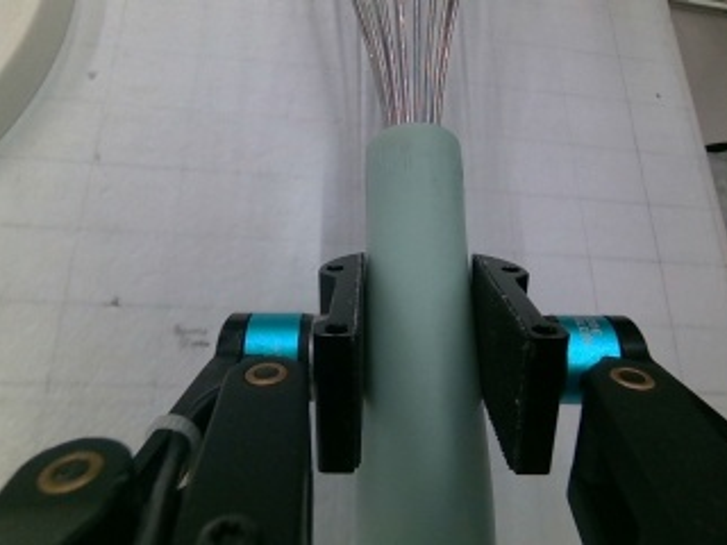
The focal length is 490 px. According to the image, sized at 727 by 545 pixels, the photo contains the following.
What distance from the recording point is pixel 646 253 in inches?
5.90

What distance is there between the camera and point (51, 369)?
4.55 inches

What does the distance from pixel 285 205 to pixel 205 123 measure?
34 millimetres

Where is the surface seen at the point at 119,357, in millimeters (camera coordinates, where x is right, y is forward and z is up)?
(-59, 119, -20)

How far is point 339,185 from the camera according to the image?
0.466 ft

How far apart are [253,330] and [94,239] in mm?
75

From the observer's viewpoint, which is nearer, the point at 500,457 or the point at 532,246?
the point at 500,457

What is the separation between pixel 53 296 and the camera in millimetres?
121

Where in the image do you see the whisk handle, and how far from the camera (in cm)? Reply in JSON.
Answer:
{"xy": [416, 341], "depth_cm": 7.9}

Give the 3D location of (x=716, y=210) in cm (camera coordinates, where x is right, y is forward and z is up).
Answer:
(11.6, 15.9, 2.1)

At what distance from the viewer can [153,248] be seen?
12.8cm

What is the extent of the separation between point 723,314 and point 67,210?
18.9 cm

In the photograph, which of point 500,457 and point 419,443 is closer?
point 419,443

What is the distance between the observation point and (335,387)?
68 mm

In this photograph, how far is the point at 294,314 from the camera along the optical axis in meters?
0.078

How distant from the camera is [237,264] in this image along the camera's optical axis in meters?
0.130

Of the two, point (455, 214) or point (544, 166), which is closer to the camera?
point (455, 214)

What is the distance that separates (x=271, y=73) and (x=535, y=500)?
0.460 ft
